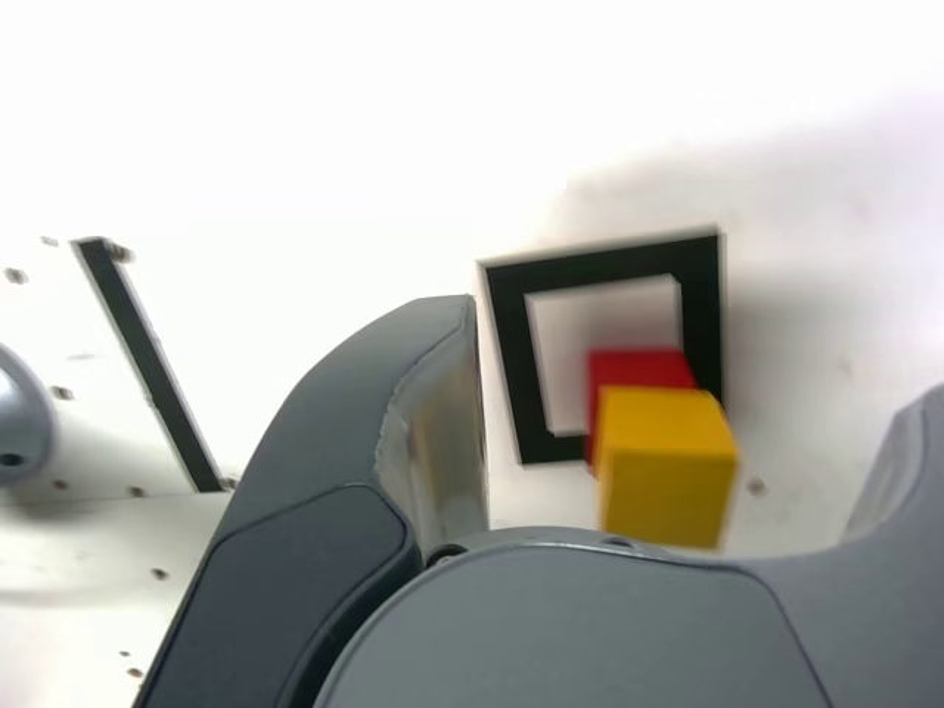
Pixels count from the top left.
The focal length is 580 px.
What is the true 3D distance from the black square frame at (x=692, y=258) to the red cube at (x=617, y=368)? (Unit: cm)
~5.3 cm
